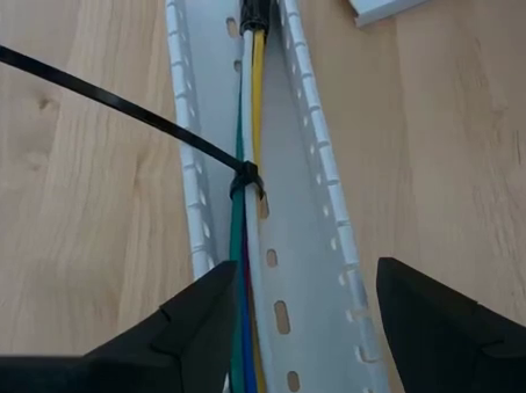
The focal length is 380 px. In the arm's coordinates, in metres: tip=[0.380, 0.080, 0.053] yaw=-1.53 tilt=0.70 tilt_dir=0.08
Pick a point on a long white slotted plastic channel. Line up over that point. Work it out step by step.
Long white slotted plastic channel: at (328, 351)
Going straight down, the gripper lands at: (299, 297)
Error right in the picture ≈ 0.010 m
Error up in the picture ≈ -0.020 m
Picture right, in the arm's axes = (cos(yaw), sin(yaw)) = (cos(-1.53), sin(-1.53)) = (0.041, -0.999)
Picture up, in the arm's axes = (-sin(yaw), cos(yaw)) = (0.999, 0.041)
Move = error right · picture right + error up · picture up = 0.010 · (0.041, -0.999) + (-0.020) · (0.999, 0.041) = (-0.020, -0.011) m
New position = tip + move = (0.380, 0.080) + (-0.020, -0.011) = (0.360, 0.069) m
Length of the move = √((-0.020)² + (-0.011)²) = 0.023 m
Lined up already (within 0.02 m)? 0.023 ≥ 0.02, so no
